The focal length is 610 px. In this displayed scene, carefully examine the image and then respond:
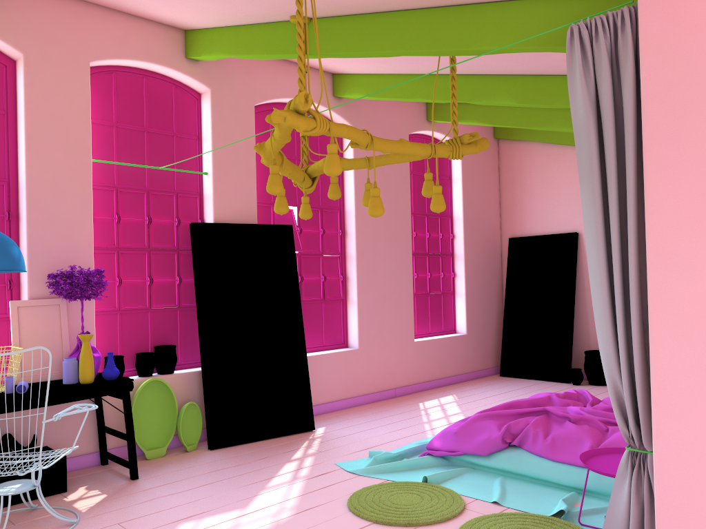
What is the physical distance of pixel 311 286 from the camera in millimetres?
7485

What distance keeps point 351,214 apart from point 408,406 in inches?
98.5

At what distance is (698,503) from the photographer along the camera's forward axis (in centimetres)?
251

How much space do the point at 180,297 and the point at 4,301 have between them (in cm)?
161

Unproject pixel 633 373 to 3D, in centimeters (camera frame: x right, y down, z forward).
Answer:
(132, 48, 289)

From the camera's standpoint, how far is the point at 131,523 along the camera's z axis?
4.04 meters

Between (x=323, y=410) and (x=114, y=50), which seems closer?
(x=114, y=50)

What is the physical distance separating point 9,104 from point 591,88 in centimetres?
467

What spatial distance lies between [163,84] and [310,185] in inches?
97.1

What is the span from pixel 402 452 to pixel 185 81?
4245 mm

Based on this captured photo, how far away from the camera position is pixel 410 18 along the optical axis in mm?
4022

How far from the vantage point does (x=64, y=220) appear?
17.3ft

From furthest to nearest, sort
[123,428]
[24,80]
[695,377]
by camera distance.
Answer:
1. [123,428]
2. [24,80]
3. [695,377]

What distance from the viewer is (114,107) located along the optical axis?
5830 mm

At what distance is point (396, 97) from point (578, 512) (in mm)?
4600

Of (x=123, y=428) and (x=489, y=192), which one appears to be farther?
(x=489, y=192)

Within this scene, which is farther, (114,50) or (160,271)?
(160,271)

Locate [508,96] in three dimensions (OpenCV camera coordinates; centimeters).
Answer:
(147, -165, 578)

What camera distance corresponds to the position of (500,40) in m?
3.54

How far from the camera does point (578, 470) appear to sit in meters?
4.39

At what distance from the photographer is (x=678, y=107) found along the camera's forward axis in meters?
2.55

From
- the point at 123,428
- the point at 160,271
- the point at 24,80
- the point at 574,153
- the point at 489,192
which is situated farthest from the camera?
the point at 489,192

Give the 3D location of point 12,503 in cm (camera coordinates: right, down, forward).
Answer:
(-247, 169, 444)
